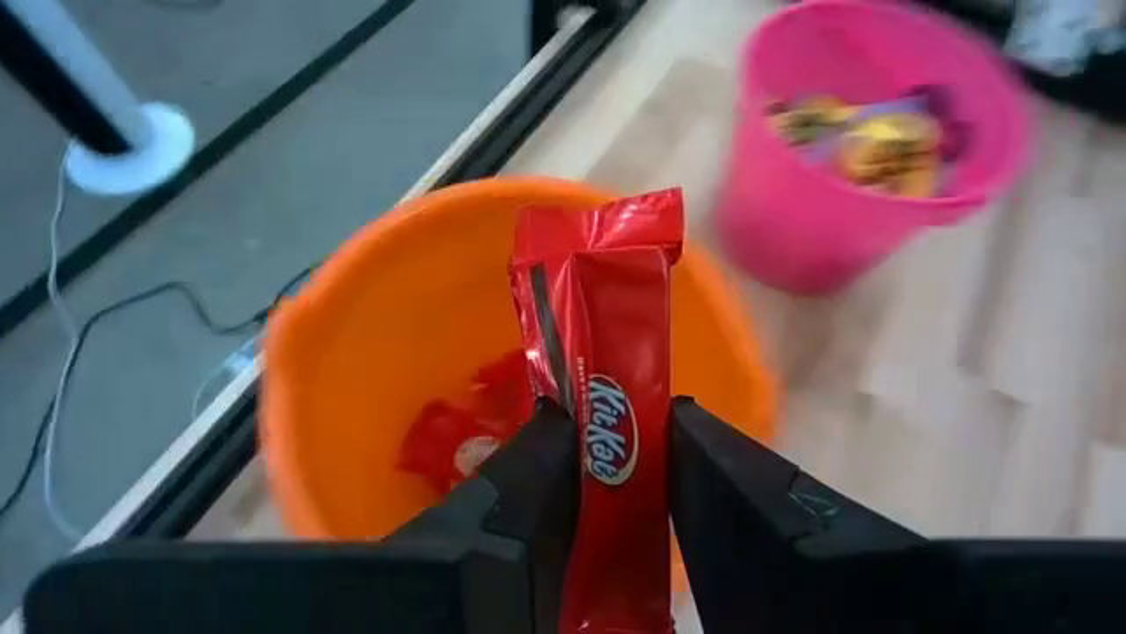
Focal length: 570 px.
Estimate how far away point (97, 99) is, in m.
1.27
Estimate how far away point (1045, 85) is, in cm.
45.1
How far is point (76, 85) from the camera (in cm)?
122.6
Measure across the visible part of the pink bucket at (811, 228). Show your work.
True span ≈ 13.0 cm
Edges: (738, 130), (1016, 175)
Span in the image = √((1016 − 738)² + (175 − 130)²) = 282 px
